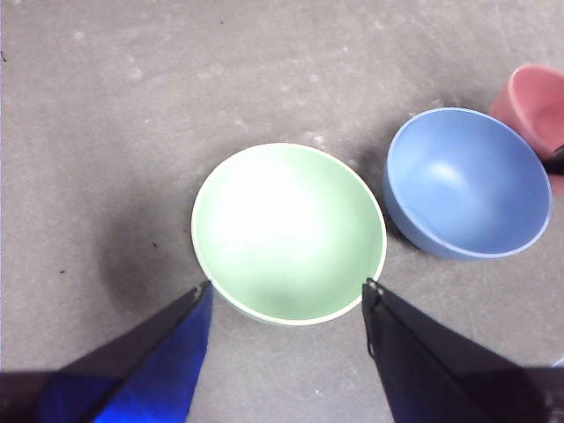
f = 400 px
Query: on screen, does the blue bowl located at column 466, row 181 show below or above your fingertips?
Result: Above
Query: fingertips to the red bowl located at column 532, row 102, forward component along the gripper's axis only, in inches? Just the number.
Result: 13.1
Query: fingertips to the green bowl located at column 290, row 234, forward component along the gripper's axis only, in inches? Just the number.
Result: 9.1
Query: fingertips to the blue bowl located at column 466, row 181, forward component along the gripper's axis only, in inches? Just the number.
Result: 11.8
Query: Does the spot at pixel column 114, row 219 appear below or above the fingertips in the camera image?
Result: Above
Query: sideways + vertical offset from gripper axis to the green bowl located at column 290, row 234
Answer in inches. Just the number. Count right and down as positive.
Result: 0.1, 3.2
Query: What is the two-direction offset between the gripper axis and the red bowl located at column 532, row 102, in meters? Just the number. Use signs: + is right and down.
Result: 0.263, -0.031
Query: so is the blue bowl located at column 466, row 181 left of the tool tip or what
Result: No
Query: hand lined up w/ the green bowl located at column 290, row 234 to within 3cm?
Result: No
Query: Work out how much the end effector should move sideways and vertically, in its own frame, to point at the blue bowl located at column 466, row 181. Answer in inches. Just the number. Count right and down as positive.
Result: 7.5, 1.9
